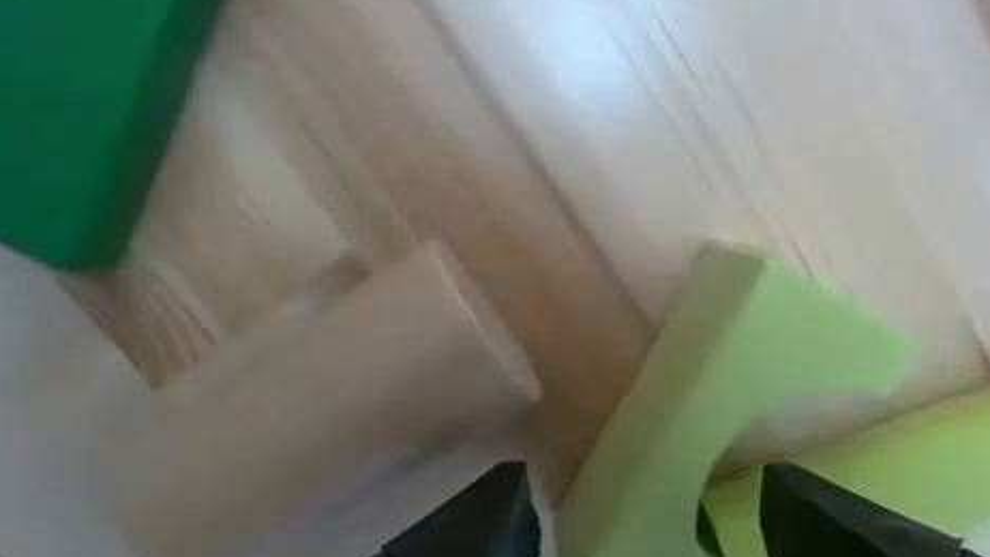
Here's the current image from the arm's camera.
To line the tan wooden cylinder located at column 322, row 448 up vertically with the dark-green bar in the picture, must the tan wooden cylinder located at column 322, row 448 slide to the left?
yes

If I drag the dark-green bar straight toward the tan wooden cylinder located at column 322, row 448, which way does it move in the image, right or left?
right

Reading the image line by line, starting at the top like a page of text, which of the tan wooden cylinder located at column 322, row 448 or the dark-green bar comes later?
the tan wooden cylinder

